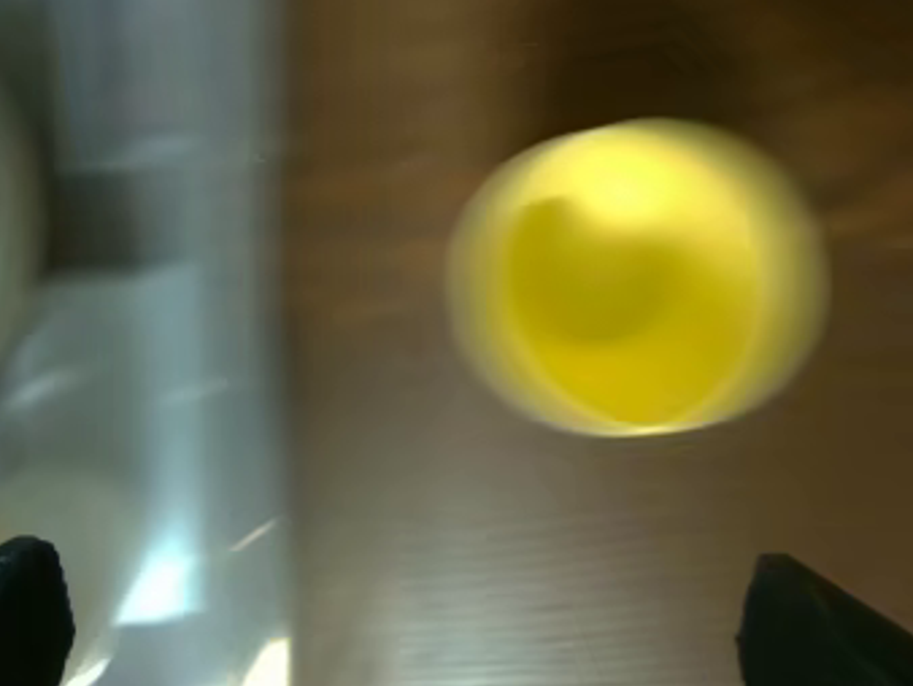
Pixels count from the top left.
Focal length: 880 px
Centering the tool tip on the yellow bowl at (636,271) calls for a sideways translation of 6.2 centimeters right.
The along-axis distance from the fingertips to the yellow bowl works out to 13.6 centimeters.
